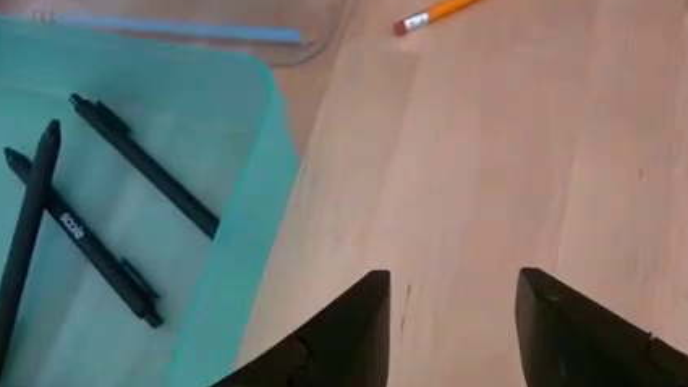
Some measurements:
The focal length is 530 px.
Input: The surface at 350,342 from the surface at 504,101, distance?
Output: Around 9.1 in, point to point.
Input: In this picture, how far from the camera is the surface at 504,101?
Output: Approximately 10.9 in.
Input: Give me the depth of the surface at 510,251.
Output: Roughly 9.7 in from the viewpoint.
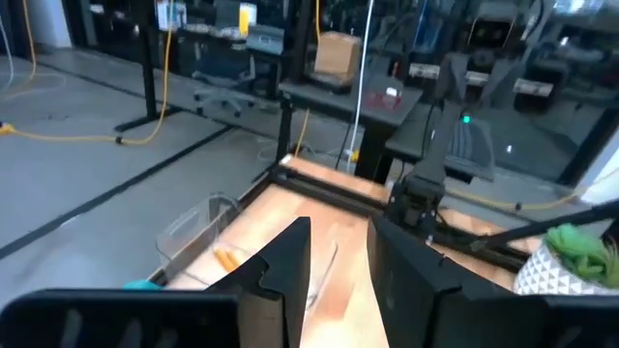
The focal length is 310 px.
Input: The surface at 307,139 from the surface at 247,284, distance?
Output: Around 116.8 in, point to point.
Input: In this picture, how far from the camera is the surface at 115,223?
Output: Approximately 69.8 in.
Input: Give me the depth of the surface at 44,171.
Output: Roughly 81.0 in from the viewpoint.
